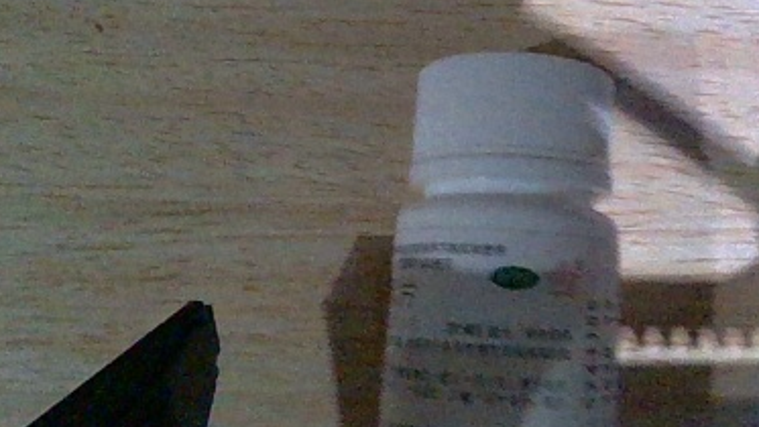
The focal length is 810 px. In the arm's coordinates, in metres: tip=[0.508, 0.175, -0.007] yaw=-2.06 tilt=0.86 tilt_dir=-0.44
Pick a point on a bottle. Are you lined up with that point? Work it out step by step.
Bottle: at (499, 328)
Spot straight below the gripper: (538, 335)
Offset right in the picture ~ -0.004 m
Offset up in the picture ~ 0.000 m
Picture right, in the arm's axes = (cos(yaw), sin(yaw)) = (cos(-2.06), sin(-2.06)) = (-0.470, -0.883)
Picture up, in the arm's axes = (-sin(yaw), cos(yaw)) = (0.883, -0.470)
Move = offset right * picture right + offset up * picture up = -0.004 * (-0.470, -0.883) + 0.000 * (0.883, -0.470) = (0.002, 0.004) m
New position = tip + move = (0.508, 0.175) + (0.002, 0.004) = (0.510, 0.179) m
Length of the move = sqrt(0.002**2 + 0.004**2) = 0.004 m
Lined up (within 0.02 m)? 0.004 < 0.02, so yes
